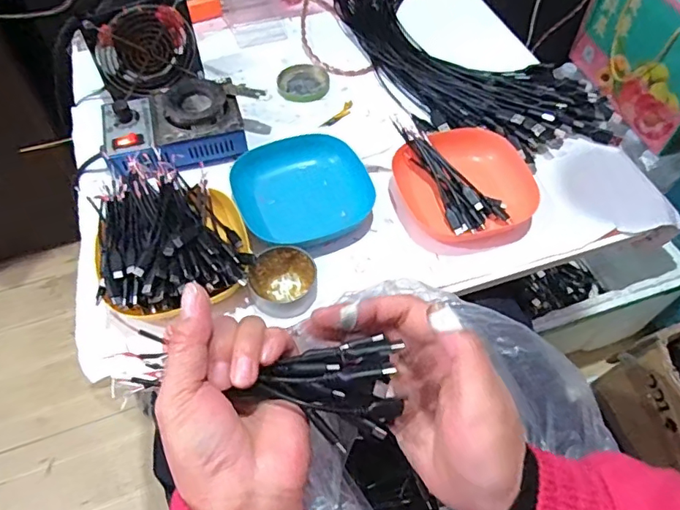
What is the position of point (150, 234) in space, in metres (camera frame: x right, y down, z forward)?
(-0.173, -0.019, 0.471)

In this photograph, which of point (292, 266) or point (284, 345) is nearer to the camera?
point (284, 345)

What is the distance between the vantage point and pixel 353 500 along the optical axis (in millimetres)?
354

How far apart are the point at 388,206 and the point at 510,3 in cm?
65.6

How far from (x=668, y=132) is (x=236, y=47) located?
2.573 ft

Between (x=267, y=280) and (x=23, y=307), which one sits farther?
(x=23, y=307)

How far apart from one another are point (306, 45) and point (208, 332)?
54.8cm

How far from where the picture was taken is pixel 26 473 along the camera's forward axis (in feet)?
2.94

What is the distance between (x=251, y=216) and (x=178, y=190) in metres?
0.08

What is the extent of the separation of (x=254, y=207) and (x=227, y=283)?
11.4cm

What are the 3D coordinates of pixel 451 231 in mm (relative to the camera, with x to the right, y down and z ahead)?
(113, -24, 528)

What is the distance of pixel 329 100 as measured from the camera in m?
0.65

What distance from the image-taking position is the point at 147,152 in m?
0.53

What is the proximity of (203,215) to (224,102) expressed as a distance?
5.39 inches

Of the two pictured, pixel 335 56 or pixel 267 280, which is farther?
pixel 335 56

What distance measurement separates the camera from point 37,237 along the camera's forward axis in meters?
1.08

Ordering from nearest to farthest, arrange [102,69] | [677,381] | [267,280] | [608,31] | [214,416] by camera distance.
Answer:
[214,416]
[267,280]
[677,381]
[102,69]
[608,31]

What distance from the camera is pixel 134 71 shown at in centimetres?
62.5

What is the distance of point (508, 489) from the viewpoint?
266 mm

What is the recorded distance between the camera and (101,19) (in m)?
0.58

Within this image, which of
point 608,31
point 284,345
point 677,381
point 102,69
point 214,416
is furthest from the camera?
point 608,31

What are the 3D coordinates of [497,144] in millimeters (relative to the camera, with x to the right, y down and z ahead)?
(173, -121, 568)

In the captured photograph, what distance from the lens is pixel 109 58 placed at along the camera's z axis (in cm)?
60.9
